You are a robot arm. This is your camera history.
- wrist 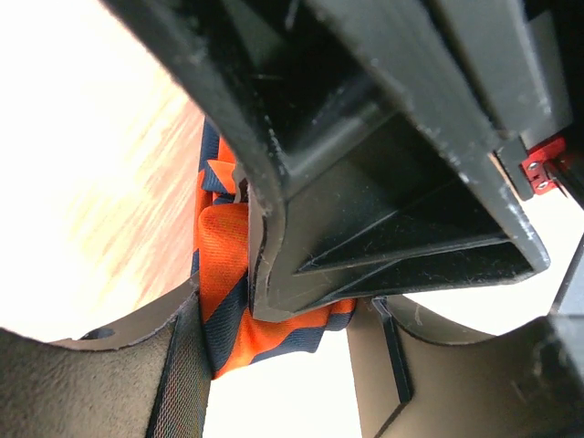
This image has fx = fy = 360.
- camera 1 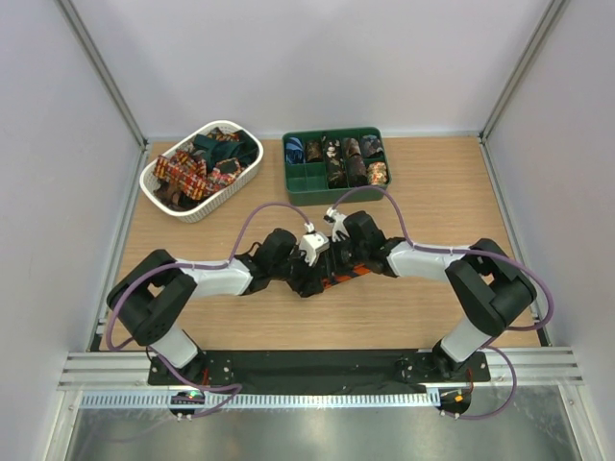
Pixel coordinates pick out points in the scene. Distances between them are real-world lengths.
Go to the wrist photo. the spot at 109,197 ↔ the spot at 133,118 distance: 3.4 cm
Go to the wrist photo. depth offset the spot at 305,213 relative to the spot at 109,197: -7.9 cm
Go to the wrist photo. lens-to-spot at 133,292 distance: 14.8 cm
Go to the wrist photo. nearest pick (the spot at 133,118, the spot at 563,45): the spot at 563,45
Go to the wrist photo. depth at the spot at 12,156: 13.5 cm
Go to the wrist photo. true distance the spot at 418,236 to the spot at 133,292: 12.1 cm
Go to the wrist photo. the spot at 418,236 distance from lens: 7.2 cm
